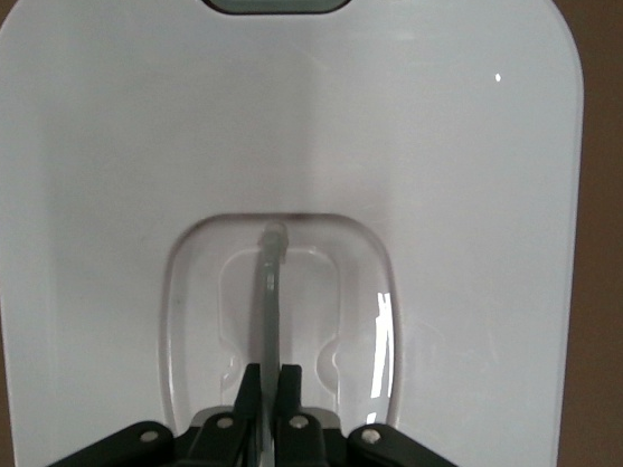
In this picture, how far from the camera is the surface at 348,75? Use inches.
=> 6.5
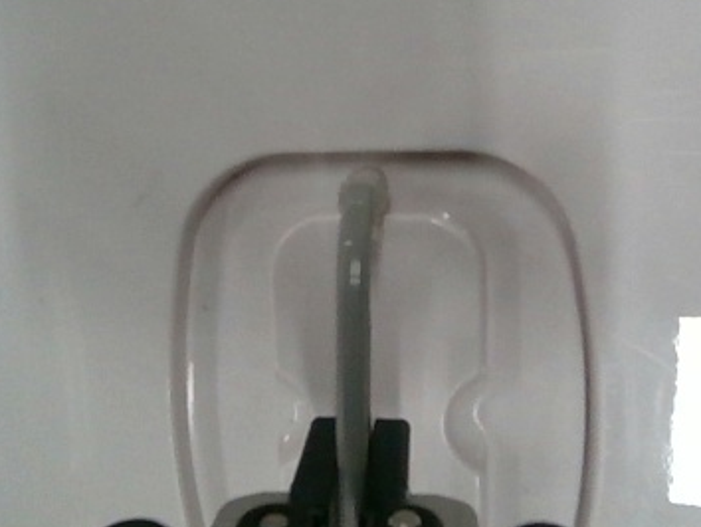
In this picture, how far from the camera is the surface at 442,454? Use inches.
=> 7.0
